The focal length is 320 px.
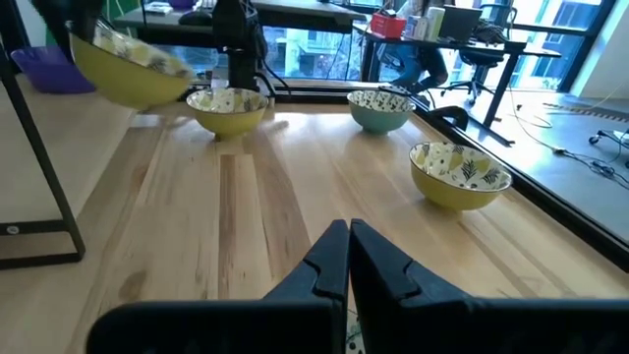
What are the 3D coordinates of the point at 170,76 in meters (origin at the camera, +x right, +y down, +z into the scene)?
(-0.157, -0.108, 0.333)

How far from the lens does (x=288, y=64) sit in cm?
335.9

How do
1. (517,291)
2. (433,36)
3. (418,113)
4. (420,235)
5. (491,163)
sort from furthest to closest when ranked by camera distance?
(433,36), (418,113), (491,163), (420,235), (517,291)

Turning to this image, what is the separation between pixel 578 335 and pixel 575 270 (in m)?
0.377

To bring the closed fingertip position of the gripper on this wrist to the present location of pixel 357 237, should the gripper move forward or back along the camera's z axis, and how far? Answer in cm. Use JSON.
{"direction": "back", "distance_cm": 2.1}

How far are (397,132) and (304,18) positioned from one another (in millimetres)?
654

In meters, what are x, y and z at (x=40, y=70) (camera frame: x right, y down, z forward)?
(-0.386, -0.151, 0.437)

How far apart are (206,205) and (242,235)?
6.4 centimetres

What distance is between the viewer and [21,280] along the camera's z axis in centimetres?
24.7

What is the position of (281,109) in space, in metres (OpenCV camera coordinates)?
(-0.076, -0.137, 0.627)

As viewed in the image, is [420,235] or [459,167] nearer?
[420,235]

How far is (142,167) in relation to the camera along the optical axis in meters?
0.400

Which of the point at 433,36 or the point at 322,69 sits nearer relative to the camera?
the point at 433,36

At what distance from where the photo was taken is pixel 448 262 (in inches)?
12.47

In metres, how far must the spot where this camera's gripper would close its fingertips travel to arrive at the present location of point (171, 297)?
0.204

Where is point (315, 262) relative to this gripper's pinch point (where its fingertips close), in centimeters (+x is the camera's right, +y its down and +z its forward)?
(-1.2, 0.0, -3.6)

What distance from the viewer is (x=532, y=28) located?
3925mm

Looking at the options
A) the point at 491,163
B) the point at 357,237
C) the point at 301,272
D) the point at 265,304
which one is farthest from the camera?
the point at 491,163

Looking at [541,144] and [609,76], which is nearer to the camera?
[541,144]

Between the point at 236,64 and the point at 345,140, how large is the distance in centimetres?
26.6

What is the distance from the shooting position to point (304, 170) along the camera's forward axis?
0.441 metres

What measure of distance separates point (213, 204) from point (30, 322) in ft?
0.569

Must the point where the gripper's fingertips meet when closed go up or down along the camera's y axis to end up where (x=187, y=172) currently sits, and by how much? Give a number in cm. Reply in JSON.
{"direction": "up", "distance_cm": 2.8}

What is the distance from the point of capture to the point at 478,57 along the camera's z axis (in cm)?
322.1

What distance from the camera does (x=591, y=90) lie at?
4.313m

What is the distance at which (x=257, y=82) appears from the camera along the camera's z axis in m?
0.653

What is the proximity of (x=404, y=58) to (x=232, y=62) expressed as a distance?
289.8 cm
